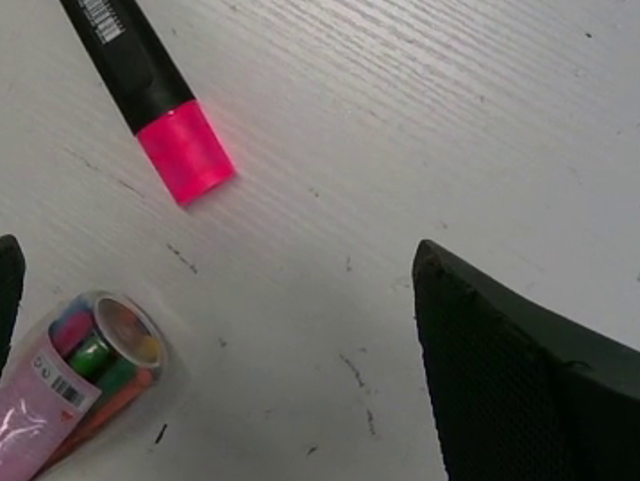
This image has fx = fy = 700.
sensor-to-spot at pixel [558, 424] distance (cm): 8.6
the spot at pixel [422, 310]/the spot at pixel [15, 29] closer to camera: spot at pixel [422, 310]
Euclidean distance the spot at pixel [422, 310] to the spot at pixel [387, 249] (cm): 13.0
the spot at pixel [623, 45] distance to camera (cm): 26.4
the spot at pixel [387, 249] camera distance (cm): 27.5
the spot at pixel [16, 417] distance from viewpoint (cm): 23.9
